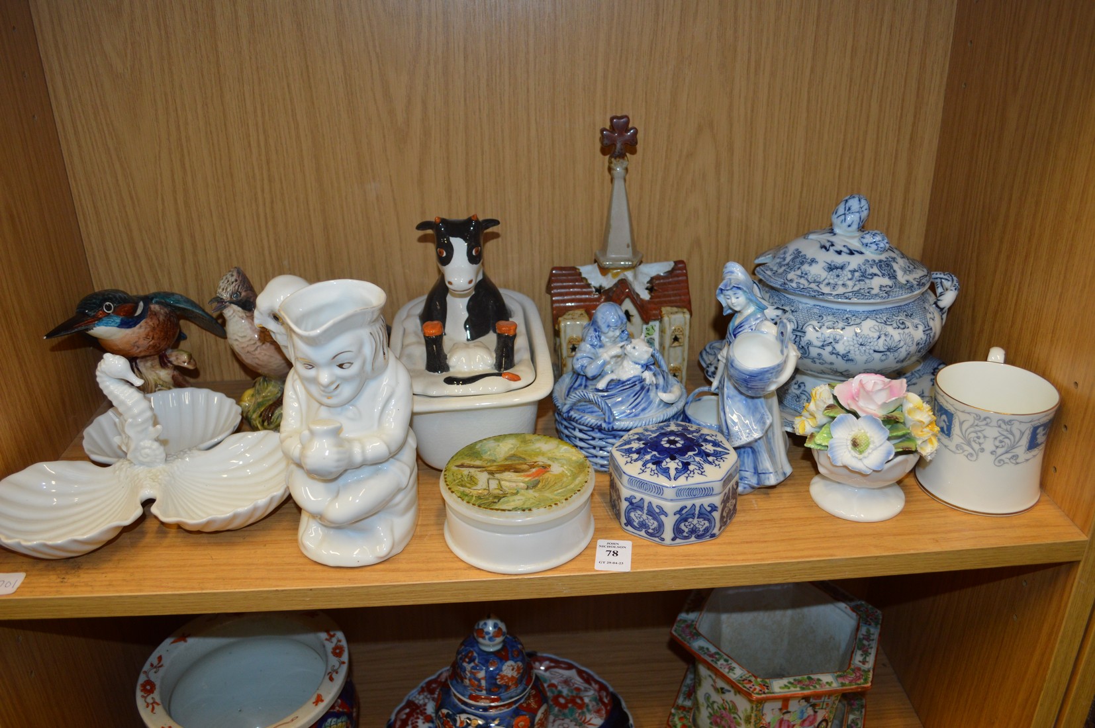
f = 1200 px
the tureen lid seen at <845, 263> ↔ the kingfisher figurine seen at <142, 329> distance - 51.4 cm.
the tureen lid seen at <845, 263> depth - 84.7 cm.
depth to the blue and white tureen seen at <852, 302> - 84.1 cm.
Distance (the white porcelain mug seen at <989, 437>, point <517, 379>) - 32.1 cm.
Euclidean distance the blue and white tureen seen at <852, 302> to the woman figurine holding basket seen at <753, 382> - 9.9 cm.
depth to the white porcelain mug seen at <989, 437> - 78.5 cm.
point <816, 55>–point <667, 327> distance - 24.0 cm.
